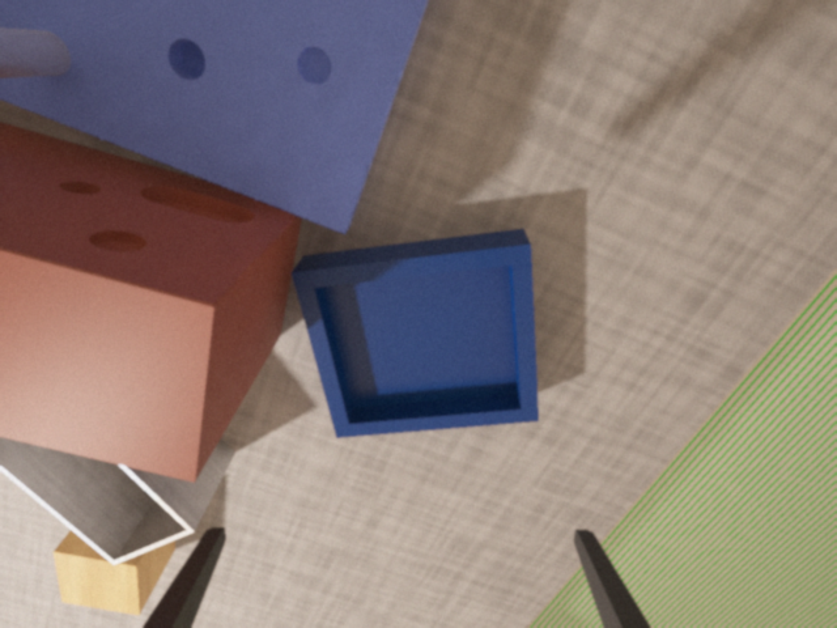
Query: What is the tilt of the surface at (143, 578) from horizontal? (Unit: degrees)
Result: roughly 88°
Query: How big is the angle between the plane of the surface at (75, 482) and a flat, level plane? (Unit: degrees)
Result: roughly 90°
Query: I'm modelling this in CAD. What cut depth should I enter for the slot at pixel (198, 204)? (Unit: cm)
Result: roughly 0.6 centimeters
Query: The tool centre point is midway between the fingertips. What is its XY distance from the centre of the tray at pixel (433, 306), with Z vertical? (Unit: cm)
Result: roughly 1.0 centimeters
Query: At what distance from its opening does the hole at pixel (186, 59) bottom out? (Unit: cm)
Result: roughly 1.1 centimeters
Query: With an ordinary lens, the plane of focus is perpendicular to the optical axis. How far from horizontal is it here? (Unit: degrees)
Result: roughly 27°
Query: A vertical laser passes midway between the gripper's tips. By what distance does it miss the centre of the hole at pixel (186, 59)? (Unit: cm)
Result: roughly 14.2 centimeters
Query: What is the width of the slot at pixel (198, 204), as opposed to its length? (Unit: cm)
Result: roughly 1.9 centimeters
